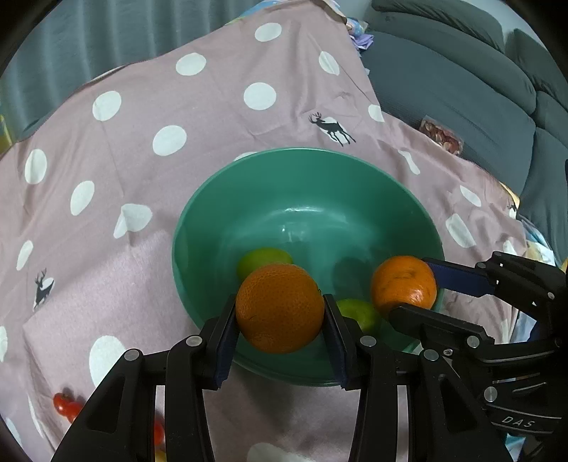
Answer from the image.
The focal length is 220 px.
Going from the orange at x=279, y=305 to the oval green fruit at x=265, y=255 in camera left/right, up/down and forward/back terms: 0.01 meters to the left, 0.02 meters up and 0.09 meters forward.
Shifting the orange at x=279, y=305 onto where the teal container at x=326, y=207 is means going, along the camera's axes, 0.05 meters to the right, 0.07 meters up and 0.16 meters forward.
